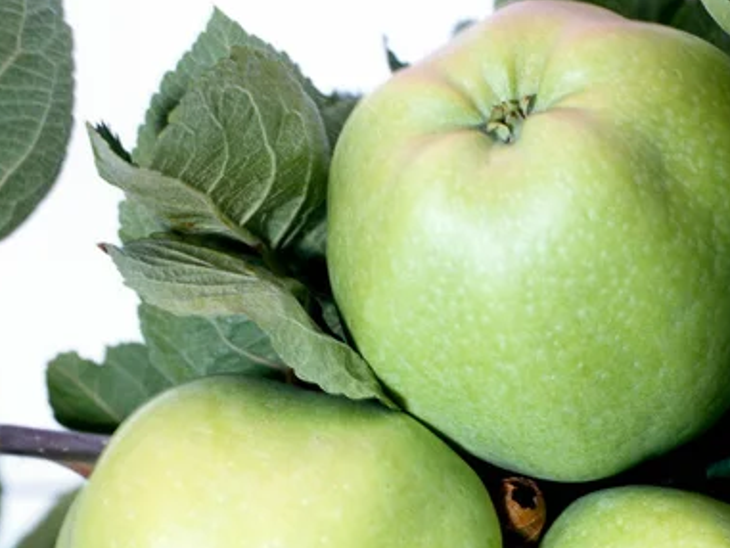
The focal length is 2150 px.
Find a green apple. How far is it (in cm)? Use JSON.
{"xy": [562, 238], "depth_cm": 33.7}
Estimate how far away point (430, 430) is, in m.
0.369
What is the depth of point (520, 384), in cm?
35.0
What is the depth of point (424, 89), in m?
0.359
